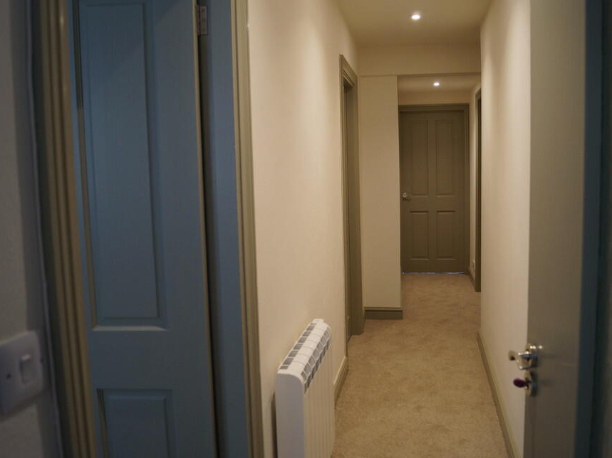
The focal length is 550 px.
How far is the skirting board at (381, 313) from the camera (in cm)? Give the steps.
Opposite edges: (364, 313), (403, 313)
Physical span: about 33.9 cm
Span in pixels = 403 - 364 = 39 px
Distance from the camera = focal length * physical span / span in pixels = 550 * 33.9 / 39 = 478.1 cm
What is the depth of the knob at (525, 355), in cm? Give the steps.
Opposite edges: (507, 356), (538, 356)
Physical span: about 6.4 cm
Span in pixels = 538 - 507 = 31 px
Distance from the camera = focal length * physical span / span in pixels = 550 * 6.4 / 31 = 113.5 cm
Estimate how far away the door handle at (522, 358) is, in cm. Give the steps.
Opposite edges: (507, 356), (538, 356)
Physical span: about 6.4 cm
Span in pixels = 538 - 507 = 31 px
Distance from the camera = focal length * physical span / span in pixels = 550 * 6.4 / 31 = 113.5 cm
